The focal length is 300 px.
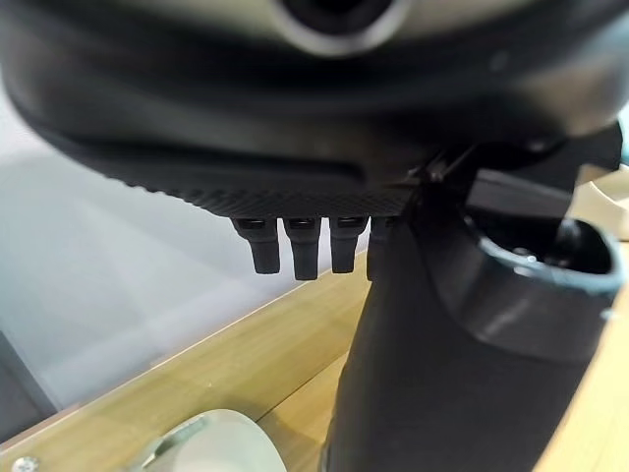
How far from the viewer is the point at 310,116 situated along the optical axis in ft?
0.168

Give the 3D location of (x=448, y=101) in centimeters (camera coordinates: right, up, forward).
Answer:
(2.0, 2.4, 4.9)

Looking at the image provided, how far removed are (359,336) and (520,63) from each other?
61 mm

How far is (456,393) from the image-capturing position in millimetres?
57

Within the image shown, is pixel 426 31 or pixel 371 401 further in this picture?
pixel 371 401

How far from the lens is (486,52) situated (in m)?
0.043

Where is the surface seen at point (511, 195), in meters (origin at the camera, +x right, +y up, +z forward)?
(0.033, 0.010, 0.054)

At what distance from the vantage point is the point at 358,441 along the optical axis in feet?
0.241

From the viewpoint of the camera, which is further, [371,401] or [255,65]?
[371,401]

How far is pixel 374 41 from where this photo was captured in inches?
1.69

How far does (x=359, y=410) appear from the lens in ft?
0.236

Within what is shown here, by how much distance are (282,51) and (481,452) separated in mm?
81

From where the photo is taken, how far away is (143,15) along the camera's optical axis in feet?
0.127

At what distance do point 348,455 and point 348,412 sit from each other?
0.011 m

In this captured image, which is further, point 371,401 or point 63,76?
point 371,401

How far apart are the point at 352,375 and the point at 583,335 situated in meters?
0.048

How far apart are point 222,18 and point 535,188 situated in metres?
0.056

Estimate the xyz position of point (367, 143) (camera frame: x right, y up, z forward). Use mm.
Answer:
(7, 20, 55)

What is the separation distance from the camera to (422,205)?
0.060 meters

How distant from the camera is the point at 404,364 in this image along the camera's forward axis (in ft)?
0.200
